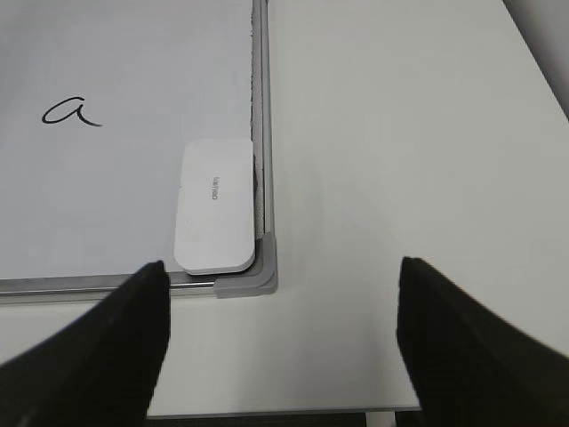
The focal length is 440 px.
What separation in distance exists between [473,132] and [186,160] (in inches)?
10.83

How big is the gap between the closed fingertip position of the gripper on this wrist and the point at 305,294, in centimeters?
22.5

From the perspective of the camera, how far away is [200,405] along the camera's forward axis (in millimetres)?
299

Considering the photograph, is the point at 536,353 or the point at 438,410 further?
the point at 438,410

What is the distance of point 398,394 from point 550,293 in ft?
0.47

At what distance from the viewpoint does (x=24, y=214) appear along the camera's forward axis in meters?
0.39

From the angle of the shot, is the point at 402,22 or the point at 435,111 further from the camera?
the point at 402,22

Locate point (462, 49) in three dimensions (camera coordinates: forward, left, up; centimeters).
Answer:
(49.8, -20.0, 16.8)

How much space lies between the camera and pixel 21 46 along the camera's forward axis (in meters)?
0.53

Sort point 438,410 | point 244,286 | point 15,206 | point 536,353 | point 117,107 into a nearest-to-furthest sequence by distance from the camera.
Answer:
point 536,353 < point 438,410 < point 244,286 < point 15,206 < point 117,107

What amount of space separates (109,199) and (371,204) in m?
0.23

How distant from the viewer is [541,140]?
417 millimetres

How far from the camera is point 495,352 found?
3.00 inches

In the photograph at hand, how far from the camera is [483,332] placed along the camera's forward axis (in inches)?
3.26

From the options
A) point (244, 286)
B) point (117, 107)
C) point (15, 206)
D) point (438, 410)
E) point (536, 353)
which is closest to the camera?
point (536, 353)

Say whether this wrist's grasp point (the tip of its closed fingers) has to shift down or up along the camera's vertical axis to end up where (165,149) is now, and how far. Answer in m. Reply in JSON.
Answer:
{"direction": "up", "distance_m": 0.072}

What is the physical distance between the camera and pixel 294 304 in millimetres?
336

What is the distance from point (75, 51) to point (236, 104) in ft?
0.72

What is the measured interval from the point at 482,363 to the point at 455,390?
1.4cm

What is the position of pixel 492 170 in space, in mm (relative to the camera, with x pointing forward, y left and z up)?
(400, -187, 25)

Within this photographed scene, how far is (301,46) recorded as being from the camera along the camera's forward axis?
51.4cm

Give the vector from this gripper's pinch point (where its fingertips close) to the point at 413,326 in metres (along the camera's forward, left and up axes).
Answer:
(-0.012, -0.033, -0.006)

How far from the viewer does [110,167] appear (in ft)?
1.36

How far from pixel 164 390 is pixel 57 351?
257 mm

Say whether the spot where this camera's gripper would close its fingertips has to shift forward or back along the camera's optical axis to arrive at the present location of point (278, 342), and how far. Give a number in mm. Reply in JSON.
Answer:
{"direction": "forward", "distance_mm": 198}

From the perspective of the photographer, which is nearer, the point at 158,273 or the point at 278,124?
the point at 158,273

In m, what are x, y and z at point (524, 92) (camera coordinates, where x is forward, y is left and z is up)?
(0.455, -0.247, 0.108)
